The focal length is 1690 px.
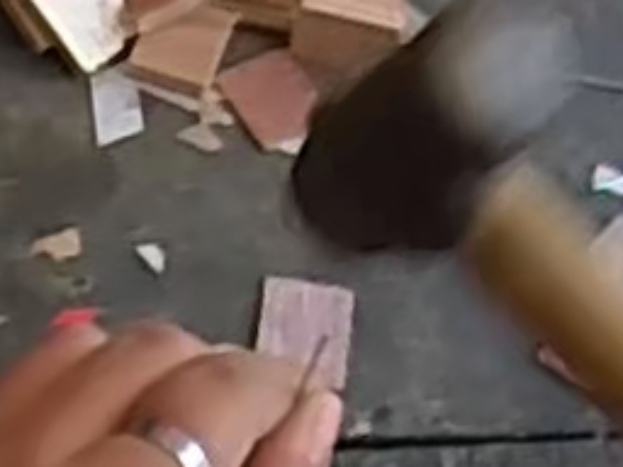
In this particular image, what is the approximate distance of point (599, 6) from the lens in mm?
434

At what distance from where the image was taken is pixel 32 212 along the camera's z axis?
1.214 feet

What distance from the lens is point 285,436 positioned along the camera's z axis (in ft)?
1.006

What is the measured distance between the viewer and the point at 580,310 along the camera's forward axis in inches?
8.85

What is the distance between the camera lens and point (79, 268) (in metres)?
0.365

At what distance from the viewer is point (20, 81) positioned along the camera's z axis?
0.387m

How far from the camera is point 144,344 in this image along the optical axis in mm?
303

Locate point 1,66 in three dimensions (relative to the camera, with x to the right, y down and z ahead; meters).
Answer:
(-0.072, -0.039, 0.389)

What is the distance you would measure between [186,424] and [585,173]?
14.9cm

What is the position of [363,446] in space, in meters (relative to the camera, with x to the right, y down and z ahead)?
(0.010, 0.044, 0.355)

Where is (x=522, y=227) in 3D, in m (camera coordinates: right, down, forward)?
(0.027, -0.001, 0.224)

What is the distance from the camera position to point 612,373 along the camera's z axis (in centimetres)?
22.6

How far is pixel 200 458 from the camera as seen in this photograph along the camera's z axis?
284 mm
